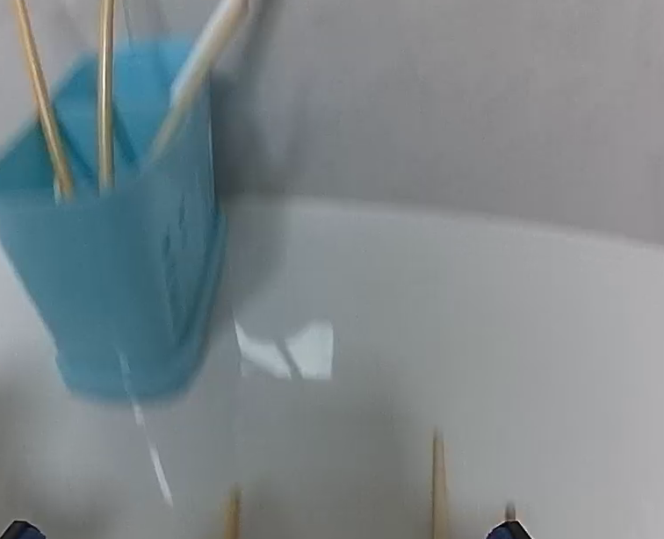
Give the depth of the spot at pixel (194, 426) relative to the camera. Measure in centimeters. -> Approx. 24.0 cm.
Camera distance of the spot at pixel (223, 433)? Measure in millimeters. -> Approx. 238 mm.
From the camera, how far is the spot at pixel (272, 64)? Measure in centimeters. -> Approx. 29.7 cm.
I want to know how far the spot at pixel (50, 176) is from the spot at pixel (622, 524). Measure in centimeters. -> Approx. 32.1 cm.
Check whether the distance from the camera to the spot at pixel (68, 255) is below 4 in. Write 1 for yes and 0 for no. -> 0
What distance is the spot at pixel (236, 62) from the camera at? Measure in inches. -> Approx. 11.6 in.
